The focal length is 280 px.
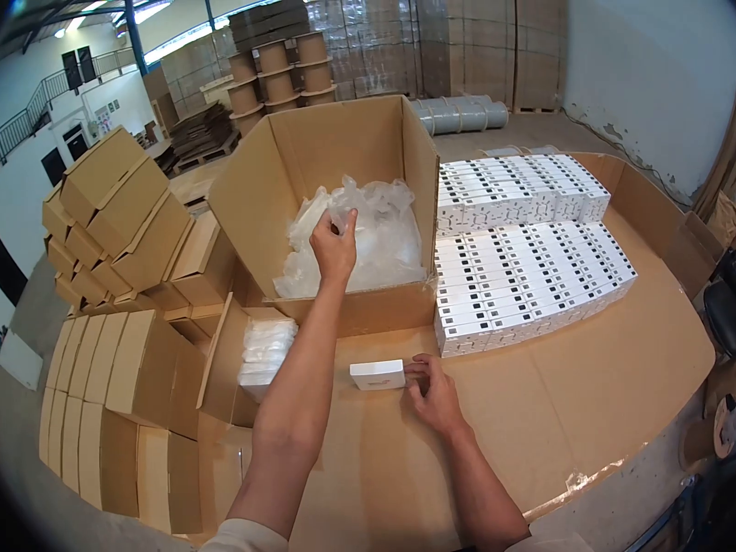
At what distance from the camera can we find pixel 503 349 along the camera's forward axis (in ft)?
1.675

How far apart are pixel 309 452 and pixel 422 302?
318mm

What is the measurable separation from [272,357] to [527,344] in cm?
49.3

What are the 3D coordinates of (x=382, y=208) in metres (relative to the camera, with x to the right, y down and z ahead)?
(0.030, -0.145, 0.590)

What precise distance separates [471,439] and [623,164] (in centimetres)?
96.7

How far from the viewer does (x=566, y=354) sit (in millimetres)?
458

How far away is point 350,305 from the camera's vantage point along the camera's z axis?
0.507 meters

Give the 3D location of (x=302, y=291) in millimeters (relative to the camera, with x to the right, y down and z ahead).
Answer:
(-125, 30, 530)

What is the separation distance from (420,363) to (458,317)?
106 mm

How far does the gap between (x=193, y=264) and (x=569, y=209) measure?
872 mm

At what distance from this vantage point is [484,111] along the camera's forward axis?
2634 millimetres

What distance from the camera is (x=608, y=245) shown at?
20.35 inches

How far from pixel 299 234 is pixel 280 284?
121 mm

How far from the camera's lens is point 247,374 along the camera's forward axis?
0.438m

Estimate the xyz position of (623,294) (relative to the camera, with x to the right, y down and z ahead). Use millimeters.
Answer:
(647, 63, 498)

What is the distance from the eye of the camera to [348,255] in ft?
1.431

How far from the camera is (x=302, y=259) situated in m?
0.531

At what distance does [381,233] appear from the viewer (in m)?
0.610
